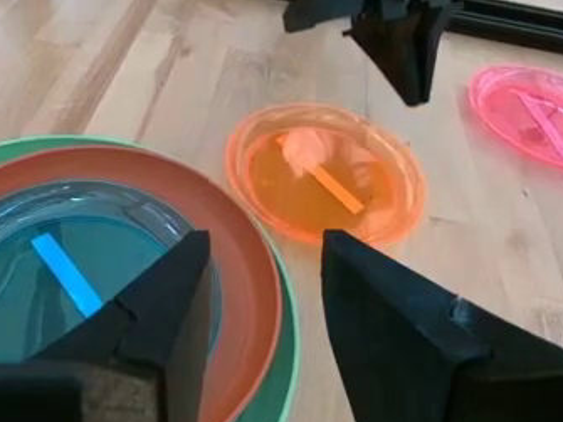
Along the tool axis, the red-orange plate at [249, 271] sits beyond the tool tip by 168 mm.
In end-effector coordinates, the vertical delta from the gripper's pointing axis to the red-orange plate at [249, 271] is 111 mm down.
